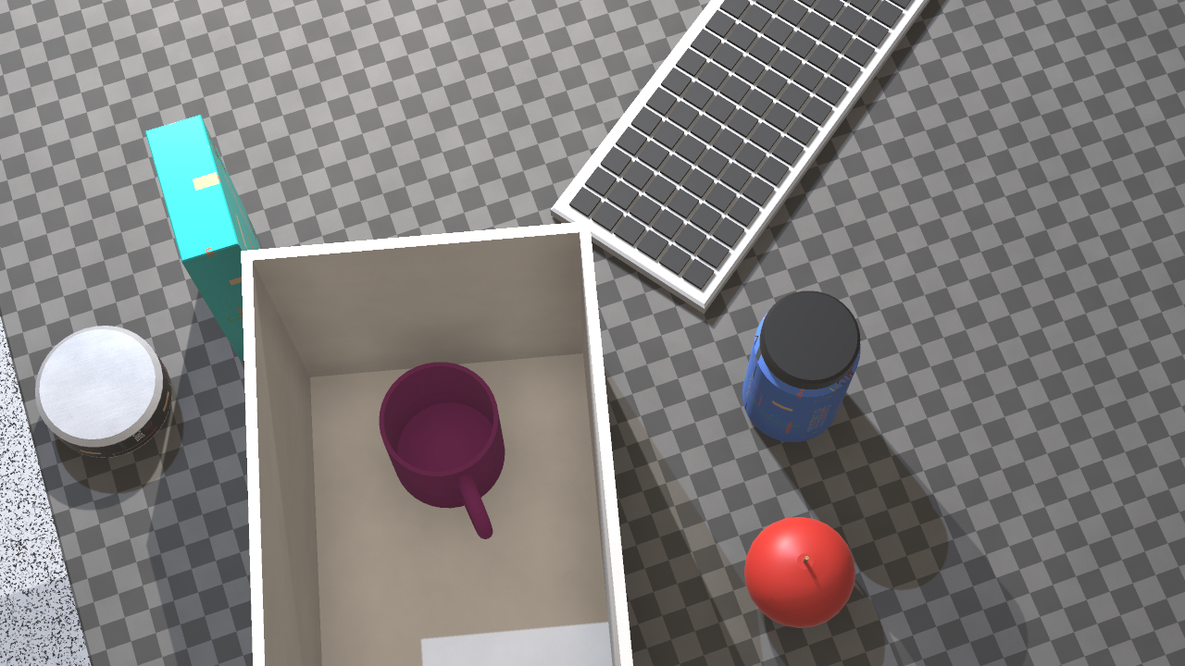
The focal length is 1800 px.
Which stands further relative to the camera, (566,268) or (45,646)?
(45,646)

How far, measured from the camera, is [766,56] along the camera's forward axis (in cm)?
129.8

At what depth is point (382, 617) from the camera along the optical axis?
1.179 m

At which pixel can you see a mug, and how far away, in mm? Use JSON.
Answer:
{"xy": [444, 437], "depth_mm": 1215}

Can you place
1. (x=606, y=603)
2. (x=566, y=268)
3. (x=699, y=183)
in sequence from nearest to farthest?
(x=566, y=268) < (x=606, y=603) < (x=699, y=183)

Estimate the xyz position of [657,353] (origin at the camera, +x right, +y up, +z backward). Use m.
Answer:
(0.045, -0.014, -1.242)

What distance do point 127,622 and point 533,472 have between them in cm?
28.4

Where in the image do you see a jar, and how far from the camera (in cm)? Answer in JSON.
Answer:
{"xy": [801, 365], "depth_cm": 110.4}

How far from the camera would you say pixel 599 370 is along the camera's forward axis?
1.007 meters

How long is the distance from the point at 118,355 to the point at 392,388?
201 mm

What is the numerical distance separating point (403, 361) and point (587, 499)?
0.156 meters

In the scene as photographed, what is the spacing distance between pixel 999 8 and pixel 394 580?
0.605 metres

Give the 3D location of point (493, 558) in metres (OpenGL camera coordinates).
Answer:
(-0.065, -0.149, -1.192)

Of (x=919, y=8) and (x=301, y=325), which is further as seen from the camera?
(x=919, y=8)

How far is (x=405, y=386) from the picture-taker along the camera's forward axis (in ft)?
3.804

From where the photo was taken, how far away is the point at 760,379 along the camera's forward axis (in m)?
1.138

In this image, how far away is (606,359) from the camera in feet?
4.070

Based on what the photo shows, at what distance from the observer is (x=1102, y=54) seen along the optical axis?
1.317 m

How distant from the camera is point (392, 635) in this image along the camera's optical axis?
1.175 metres
